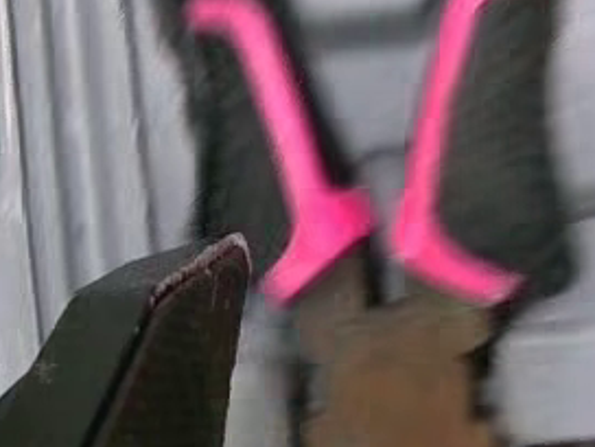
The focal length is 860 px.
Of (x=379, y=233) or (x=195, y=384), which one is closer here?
(x=195, y=384)

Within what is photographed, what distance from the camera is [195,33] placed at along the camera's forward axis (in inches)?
4.69

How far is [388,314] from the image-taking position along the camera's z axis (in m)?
0.113

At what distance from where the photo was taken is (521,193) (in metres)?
0.103

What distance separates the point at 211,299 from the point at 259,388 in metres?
0.027

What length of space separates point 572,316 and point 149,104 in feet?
0.210

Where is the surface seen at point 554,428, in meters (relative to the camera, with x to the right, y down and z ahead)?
(0.034, 0.027, 0.112)

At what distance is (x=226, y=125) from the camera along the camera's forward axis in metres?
0.116

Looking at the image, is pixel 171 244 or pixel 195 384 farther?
pixel 171 244

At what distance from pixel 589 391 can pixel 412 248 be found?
0.031m

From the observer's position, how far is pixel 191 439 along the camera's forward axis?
0.279ft

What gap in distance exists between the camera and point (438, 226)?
0.108 m

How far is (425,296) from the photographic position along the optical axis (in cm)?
11.2

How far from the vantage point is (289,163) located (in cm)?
11.3

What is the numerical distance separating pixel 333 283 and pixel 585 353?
0.035 metres

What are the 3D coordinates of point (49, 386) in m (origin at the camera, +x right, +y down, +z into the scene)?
(-0.019, 0.013, 0.071)

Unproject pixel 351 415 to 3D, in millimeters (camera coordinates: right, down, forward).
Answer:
(7, 25, 115)

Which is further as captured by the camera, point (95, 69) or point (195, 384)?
point (95, 69)

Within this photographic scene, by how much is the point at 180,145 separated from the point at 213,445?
0.044m

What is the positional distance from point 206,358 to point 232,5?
0.161 feet

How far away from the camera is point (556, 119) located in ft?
0.363
